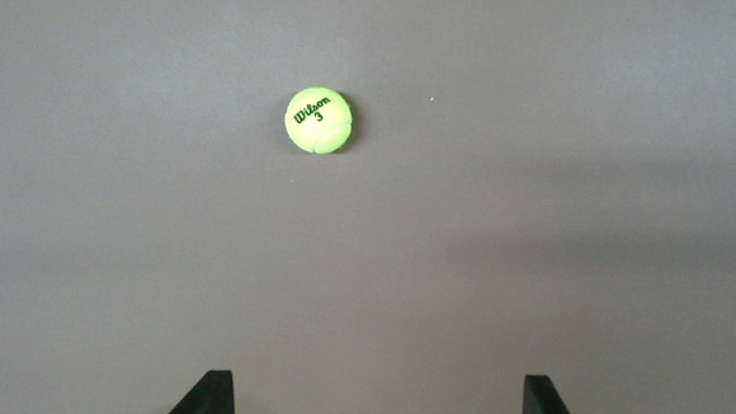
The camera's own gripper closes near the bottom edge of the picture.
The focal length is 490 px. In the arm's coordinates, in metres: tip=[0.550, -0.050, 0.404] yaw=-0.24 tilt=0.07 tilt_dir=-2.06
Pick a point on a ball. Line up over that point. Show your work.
Ball: at (316, 120)
Going straight down, the gripper lands at: (407, 214)
Offset right in the picture ≈ -0.088 m
Offset up in the picture ≈ 0.107 m
Picture right, in the arm's axes = (cos(yaw), sin(yaw)) = (cos(-0.24), sin(-0.24)) = (0.971, -0.238)
Picture up, in the arm's axes = (-sin(yaw), cos(yaw)) = (0.238, 0.971)
Move = offset right · picture right + offset up · picture up = -0.088 · (0.971, -0.238) + 0.107 · (0.238, 0.971) = (-0.060, 0.125) m
New position = tip + move = (0.550, -0.050) + (-0.060, 0.125) = (0.490, 0.075) m
Distance to move = √((-0.060)² + 0.125²) = 0.139 m
Lined up to begin with (within 0.02 m)? 0.139 ≥ 0.02, so no
